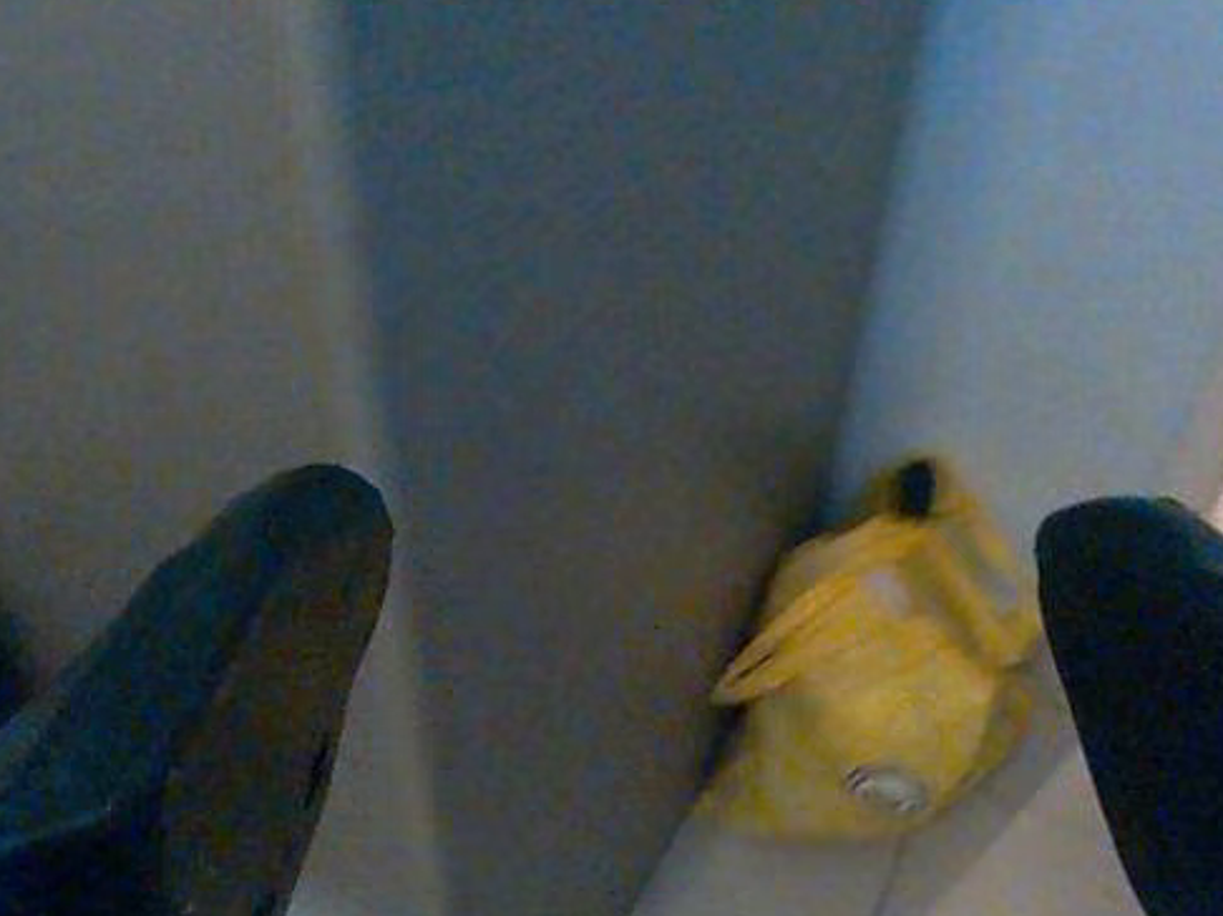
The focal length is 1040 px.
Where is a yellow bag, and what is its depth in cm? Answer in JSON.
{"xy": [879, 685], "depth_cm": 78.0}
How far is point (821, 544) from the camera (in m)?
0.832
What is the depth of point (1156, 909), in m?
0.081
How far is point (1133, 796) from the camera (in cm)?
8.4
